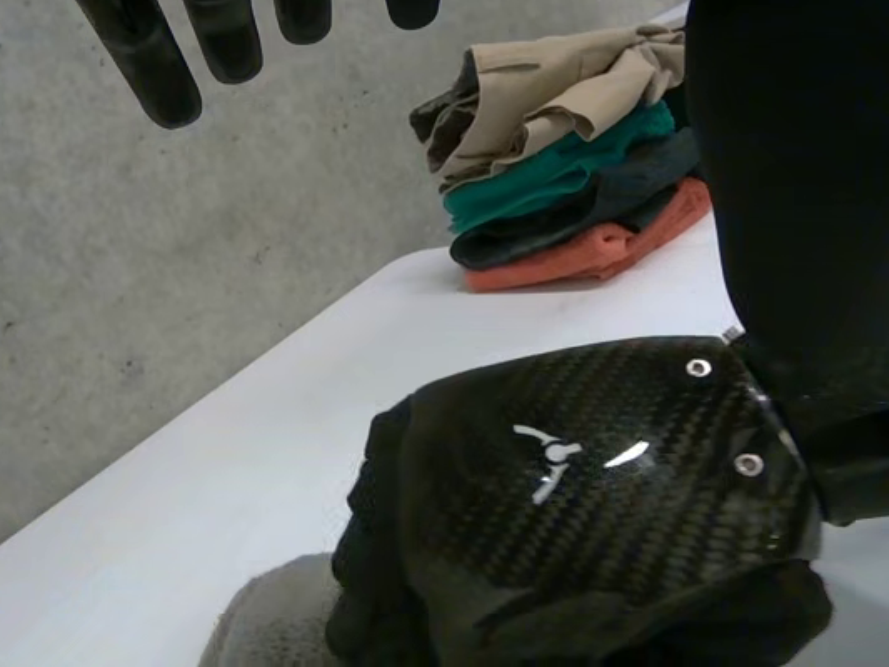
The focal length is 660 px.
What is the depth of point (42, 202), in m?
0.628
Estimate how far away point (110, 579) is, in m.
0.447
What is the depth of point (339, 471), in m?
0.465
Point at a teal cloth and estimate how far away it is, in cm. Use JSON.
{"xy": [559, 170], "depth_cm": 58.2}
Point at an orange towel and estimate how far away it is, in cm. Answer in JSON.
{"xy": [604, 250], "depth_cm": 56.9}
